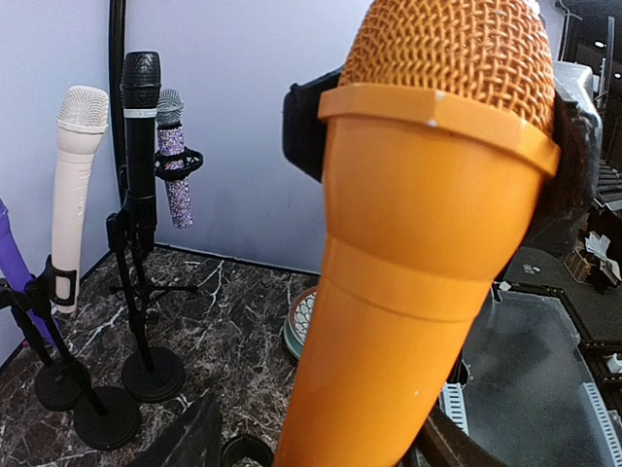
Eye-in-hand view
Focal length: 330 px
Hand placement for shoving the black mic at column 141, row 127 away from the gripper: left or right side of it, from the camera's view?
right
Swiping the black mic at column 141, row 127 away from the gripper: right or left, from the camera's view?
left
